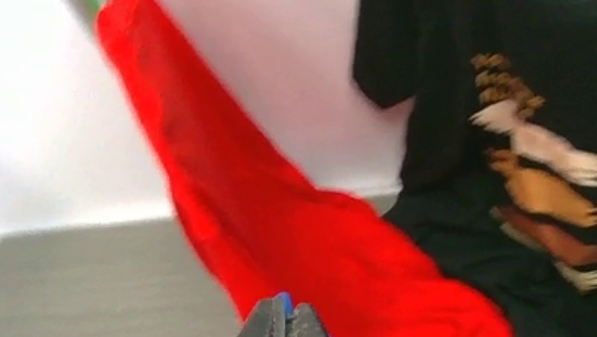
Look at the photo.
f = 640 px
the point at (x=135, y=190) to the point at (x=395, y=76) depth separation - 22.8 centimeters
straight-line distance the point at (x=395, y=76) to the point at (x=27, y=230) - 63.6 centimeters
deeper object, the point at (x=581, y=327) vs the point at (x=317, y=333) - The point at (x=581, y=327)
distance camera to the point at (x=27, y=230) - 99.4 centimeters
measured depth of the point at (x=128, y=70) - 40.8 centimeters
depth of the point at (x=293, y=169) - 81.2 centimeters
